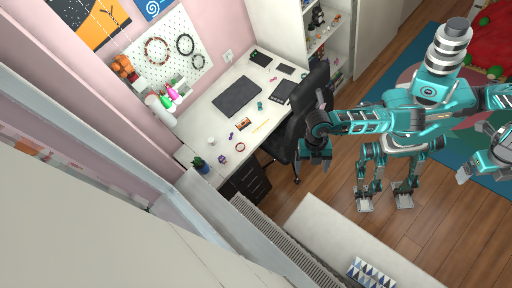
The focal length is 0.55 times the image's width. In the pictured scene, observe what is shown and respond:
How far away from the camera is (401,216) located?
2095 mm

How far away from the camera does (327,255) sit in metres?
1.655

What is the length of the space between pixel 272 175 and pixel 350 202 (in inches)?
26.40

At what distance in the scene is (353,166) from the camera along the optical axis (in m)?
2.361

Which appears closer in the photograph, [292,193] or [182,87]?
[182,87]

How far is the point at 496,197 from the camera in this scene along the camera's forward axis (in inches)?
78.92

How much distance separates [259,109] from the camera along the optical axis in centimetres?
196.8

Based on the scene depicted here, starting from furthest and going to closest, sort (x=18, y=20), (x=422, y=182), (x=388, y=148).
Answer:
(x=422, y=182)
(x=388, y=148)
(x=18, y=20)

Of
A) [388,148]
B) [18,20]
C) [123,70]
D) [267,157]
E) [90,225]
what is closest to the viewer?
[90,225]

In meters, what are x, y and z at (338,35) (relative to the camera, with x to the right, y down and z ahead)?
(0.681, -0.895, 2.383)

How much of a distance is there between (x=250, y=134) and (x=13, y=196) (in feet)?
5.925

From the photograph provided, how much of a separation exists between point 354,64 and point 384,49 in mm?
550

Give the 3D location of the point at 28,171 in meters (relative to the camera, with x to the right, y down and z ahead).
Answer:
(-0.108, 0.013, 0.138)

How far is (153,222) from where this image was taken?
0.237 meters

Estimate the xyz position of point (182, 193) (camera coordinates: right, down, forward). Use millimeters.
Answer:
(-391, 263, 1535)

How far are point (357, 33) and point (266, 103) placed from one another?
95.5 centimetres

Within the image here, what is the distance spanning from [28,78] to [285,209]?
1883 mm

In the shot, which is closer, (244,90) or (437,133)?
(437,133)

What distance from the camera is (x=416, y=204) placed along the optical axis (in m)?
2.109

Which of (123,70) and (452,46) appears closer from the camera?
(452,46)

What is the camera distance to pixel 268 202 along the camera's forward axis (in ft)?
7.852

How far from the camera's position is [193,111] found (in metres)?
2.135

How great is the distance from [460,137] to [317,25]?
141.5 cm
